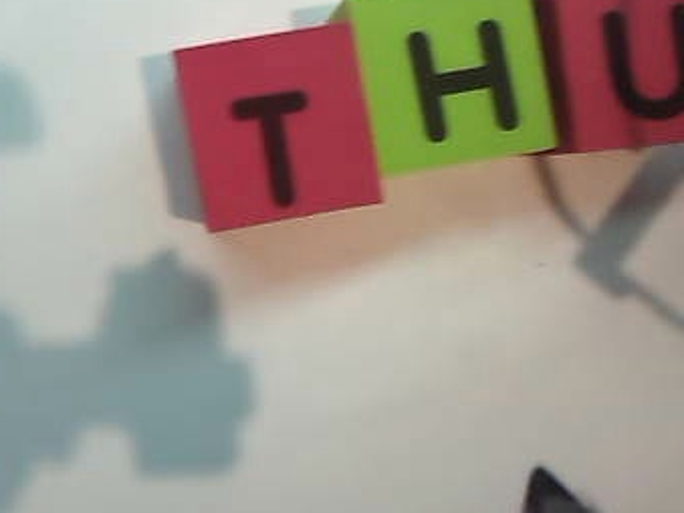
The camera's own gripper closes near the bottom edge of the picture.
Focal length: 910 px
<question>In this picture, how far from the camera is the lime-green block @ (x=448, y=49)?
(A) 463 mm
(B) 249 mm</question>
<answer>(B)</answer>
<question>Distance from the end of the fingers to the red block @ (x=275, y=106), please.
(A) 155 mm
(B) 72 mm</question>
<answer>(A)</answer>
<question>Does the lime-green block @ (x=448, y=49) appear on the left or right relative to the tool tip?
(A) right
(B) left</question>
<answer>(A)</answer>
